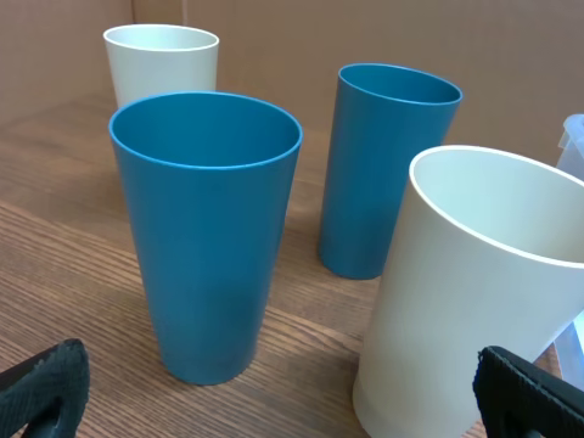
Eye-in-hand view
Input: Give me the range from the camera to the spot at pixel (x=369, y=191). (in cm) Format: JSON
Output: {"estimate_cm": 30.0}
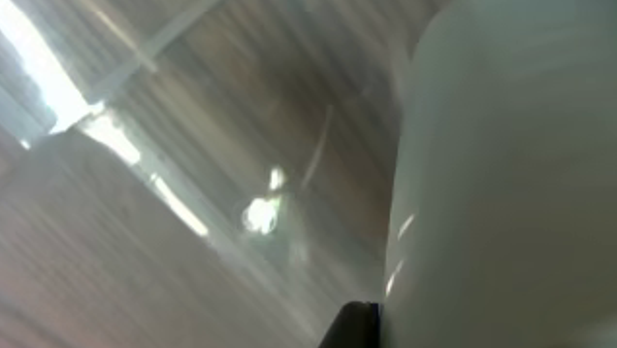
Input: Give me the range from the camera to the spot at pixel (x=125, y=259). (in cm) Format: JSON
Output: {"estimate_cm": 20.1}
